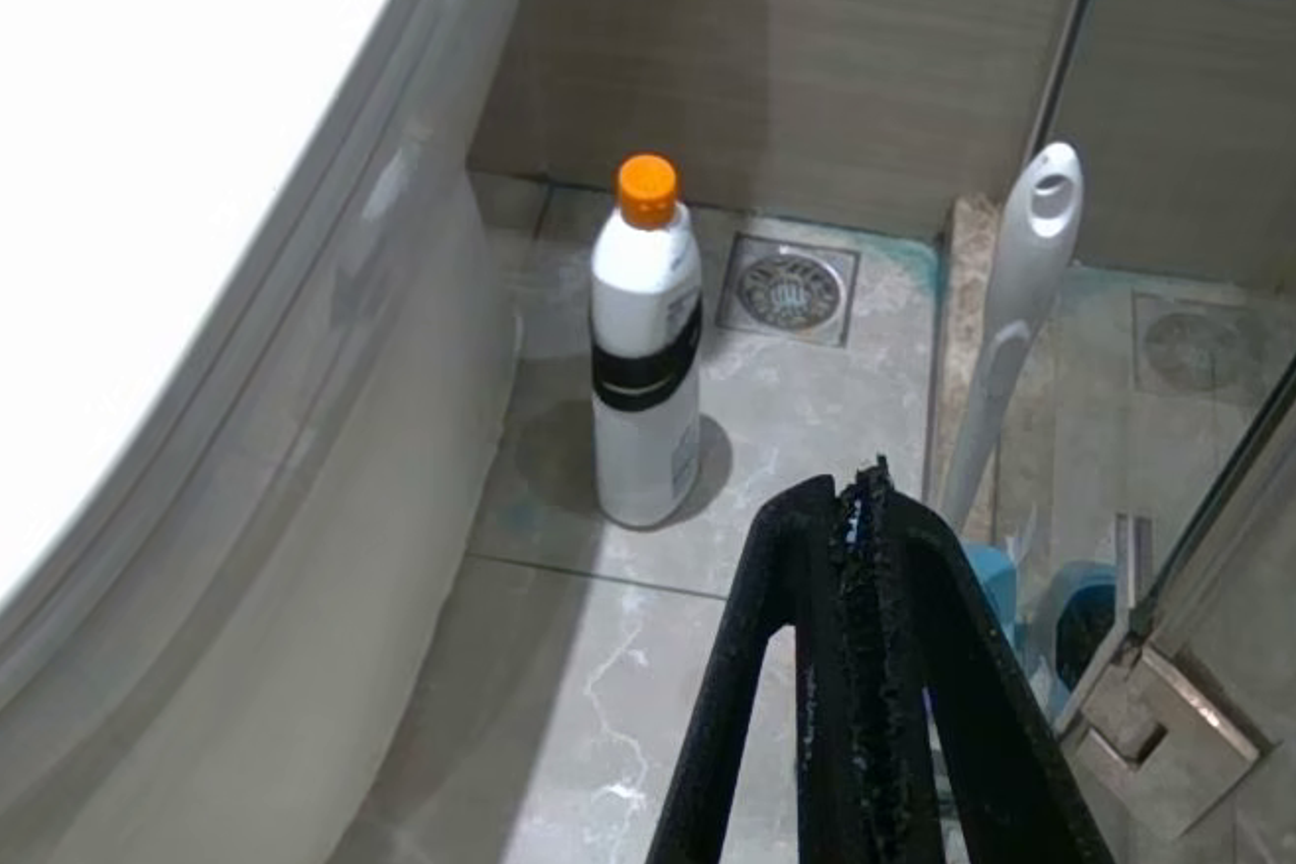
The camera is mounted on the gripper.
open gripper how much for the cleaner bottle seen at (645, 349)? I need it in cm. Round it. 6 cm
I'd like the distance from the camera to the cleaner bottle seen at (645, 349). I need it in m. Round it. 0.70 m
